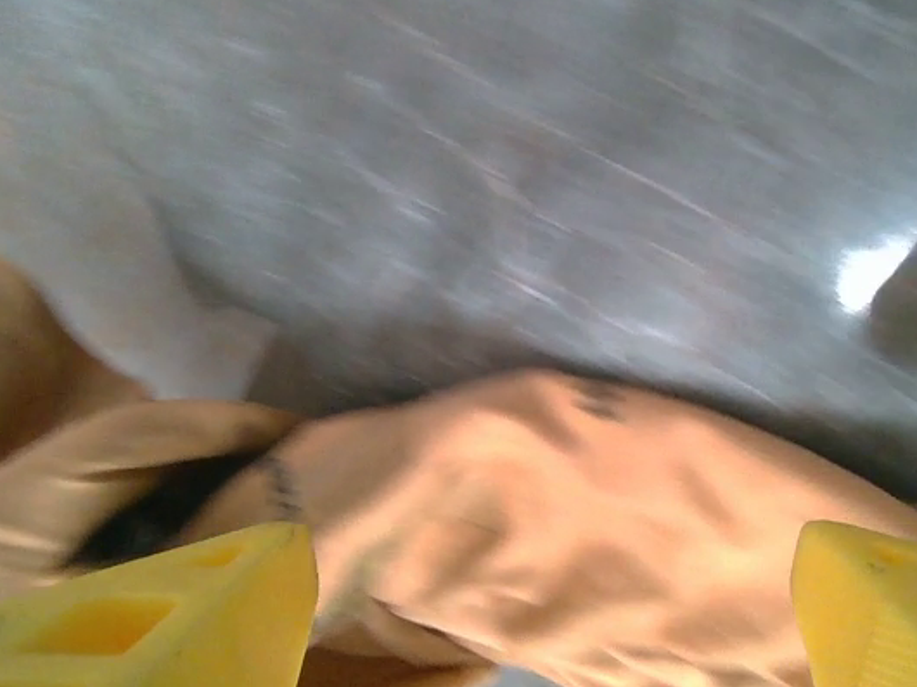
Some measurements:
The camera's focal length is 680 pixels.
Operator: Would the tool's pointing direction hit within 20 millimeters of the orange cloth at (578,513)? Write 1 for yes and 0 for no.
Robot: 0
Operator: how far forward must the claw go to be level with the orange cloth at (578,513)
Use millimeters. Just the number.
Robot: 42
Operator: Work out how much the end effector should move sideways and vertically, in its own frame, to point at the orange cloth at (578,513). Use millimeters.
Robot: right: 6 / down: 33
